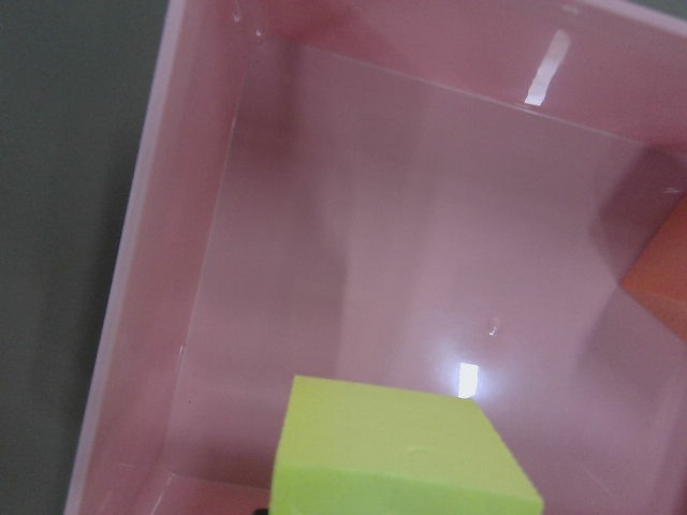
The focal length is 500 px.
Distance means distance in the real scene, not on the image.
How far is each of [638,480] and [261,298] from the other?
23.7 cm

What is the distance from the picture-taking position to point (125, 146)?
0.759ft

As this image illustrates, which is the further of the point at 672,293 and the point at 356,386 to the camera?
the point at 672,293

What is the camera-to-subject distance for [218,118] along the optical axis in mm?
205

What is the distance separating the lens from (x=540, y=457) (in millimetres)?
273

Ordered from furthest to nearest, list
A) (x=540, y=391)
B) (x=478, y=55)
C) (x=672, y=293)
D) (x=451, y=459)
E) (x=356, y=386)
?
(x=540, y=391) > (x=672, y=293) > (x=478, y=55) > (x=356, y=386) > (x=451, y=459)

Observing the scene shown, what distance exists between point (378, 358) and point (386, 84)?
137 millimetres

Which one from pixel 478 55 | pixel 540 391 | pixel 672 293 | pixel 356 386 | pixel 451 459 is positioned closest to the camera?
pixel 451 459

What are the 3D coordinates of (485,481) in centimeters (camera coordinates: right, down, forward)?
(3.0, 4.7, 10.6)

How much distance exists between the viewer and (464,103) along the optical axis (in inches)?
9.68

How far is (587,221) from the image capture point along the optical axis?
26.0 cm

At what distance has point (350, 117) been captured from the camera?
0.240 meters

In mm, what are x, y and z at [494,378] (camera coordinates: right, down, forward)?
(80, 63, 265)

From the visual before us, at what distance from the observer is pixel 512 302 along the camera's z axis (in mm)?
261

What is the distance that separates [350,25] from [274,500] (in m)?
0.180

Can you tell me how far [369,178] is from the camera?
245mm

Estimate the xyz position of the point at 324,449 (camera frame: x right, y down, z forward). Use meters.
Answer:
(-0.004, 0.042, 0.110)

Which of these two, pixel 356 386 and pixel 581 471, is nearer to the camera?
pixel 356 386

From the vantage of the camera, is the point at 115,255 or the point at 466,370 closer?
the point at 115,255

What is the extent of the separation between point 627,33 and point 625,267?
0.143 metres

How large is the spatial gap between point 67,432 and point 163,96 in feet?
0.620

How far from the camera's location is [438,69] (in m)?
0.227

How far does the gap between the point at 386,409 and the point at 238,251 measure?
0.133 m
